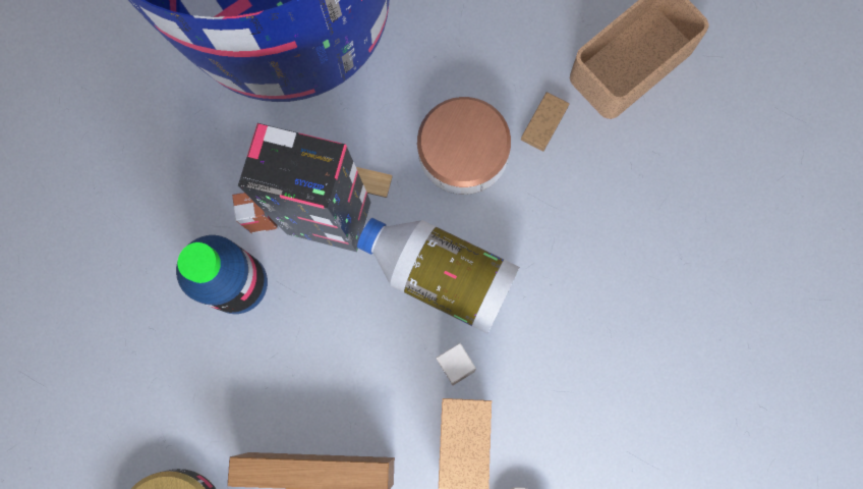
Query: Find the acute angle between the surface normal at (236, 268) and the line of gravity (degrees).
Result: 57
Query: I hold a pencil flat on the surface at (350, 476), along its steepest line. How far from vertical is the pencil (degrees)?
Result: 90
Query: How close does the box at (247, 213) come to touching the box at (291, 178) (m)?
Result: 0.010
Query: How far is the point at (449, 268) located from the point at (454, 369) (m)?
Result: 0.087
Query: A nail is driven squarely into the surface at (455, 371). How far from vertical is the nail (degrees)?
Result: 0
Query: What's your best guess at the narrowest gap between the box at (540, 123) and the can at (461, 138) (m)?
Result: 0.012
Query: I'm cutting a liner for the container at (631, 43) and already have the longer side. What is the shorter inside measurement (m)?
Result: 0.055
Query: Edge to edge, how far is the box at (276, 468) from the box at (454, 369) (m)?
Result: 0.080
